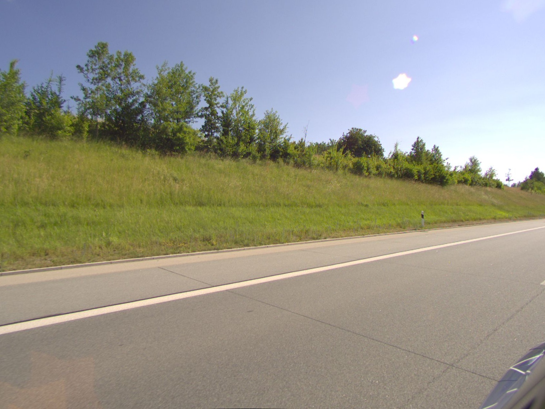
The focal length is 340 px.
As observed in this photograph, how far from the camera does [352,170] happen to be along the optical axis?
33859 mm

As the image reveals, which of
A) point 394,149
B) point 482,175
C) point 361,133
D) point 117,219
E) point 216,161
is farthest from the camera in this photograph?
point 361,133

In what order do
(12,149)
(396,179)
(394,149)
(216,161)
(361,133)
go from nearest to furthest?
1. (12,149)
2. (216,161)
3. (396,179)
4. (394,149)
5. (361,133)

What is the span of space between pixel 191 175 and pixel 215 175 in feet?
6.88

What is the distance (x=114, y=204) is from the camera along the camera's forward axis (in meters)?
12.3

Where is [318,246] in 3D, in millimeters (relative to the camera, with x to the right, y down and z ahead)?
(1586, 1412, 11987)

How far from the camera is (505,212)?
40643mm

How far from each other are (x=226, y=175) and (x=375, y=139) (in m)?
57.6

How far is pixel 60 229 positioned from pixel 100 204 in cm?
231

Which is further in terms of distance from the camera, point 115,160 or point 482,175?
point 482,175

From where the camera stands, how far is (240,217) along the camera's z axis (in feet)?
49.1

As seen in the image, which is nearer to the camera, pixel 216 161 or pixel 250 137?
pixel 216 161

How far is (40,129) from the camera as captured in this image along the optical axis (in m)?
16.8

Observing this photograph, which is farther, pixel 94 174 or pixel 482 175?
pixel 482 175

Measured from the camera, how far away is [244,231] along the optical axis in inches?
530

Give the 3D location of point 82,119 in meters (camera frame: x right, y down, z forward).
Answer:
(-11.27, -4.84, 19.35)

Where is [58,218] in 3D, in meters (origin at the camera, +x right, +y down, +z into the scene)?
(-6.71, 0.42, 10.16)

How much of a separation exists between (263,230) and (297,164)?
15205 mm

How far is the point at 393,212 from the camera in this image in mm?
24085

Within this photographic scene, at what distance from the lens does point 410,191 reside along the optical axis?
104 ft

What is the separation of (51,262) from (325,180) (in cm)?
2002

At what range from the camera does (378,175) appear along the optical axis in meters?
36.8

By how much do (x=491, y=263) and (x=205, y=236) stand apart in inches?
342
